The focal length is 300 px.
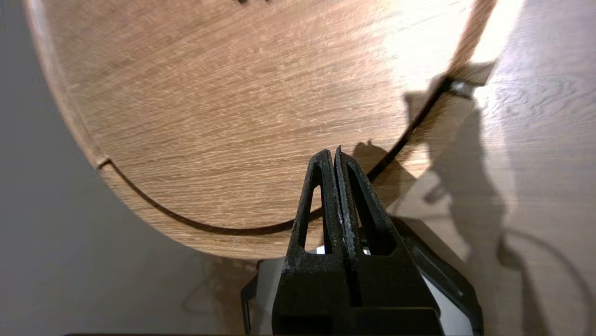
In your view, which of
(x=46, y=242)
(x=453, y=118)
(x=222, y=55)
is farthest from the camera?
(x=46, y=242)

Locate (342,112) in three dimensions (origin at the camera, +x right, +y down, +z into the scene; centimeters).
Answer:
(2.2, -3.0, 16.1)

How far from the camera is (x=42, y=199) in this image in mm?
732

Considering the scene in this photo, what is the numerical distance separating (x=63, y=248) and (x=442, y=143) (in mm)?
965

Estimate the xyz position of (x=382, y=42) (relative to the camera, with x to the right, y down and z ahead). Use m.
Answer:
(0.039, -0.060, 0.143)

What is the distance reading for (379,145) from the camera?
0.508 feet

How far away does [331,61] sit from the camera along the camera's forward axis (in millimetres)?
156

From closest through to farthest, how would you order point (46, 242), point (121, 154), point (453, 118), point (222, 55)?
point (453, 118)
point (222, 55)
point (121, 154)
point (46, 242)

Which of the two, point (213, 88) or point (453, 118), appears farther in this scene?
point (213, 88)

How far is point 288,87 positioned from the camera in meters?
0.172

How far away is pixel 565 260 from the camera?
608mm

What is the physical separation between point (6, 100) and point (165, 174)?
2.345 ft

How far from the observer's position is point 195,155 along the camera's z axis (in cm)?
22.2

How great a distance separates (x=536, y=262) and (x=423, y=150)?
2.374 ft

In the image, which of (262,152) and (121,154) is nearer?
(262,152)

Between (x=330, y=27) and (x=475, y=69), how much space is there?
2.79 inches

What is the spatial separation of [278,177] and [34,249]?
0.853 m

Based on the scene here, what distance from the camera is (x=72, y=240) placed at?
794 millimetres

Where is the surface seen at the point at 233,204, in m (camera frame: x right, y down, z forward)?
(-0.049, 0.025, 0.218)

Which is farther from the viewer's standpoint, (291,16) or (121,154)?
(121,154)

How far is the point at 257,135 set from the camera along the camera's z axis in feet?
0.629

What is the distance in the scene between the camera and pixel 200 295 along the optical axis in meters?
1.167

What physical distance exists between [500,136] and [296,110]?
56.3 centimetres
